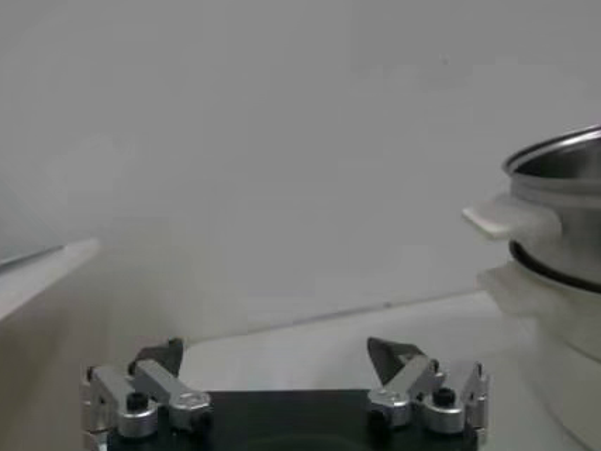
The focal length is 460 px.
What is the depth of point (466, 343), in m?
0.542
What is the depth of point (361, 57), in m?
0.619
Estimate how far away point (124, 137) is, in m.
0.685
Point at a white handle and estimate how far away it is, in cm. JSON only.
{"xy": [508, 219], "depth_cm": 32.7}
